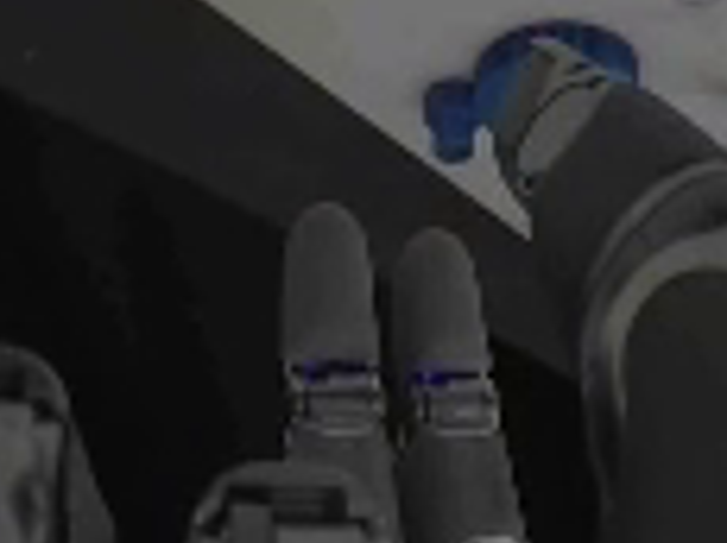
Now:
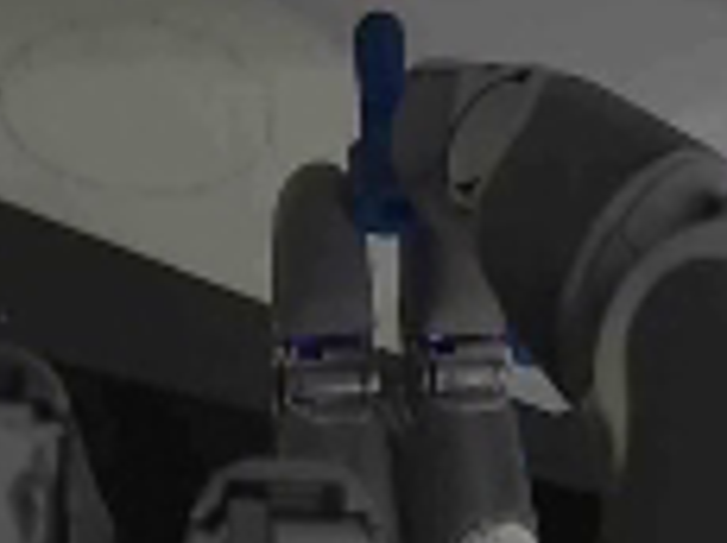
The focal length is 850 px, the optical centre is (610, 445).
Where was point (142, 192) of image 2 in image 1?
out of view
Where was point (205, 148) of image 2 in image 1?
out of view
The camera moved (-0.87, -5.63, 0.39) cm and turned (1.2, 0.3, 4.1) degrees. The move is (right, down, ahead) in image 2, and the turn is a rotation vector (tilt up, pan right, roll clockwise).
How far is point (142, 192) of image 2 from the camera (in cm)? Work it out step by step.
Same point in image 1: out of view, so can't triangulate
Depth: about 19.5 cm
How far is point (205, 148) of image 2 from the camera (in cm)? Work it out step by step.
Same point in image 1: out of view, so can't triangulate
Depth: about 18.4 cm
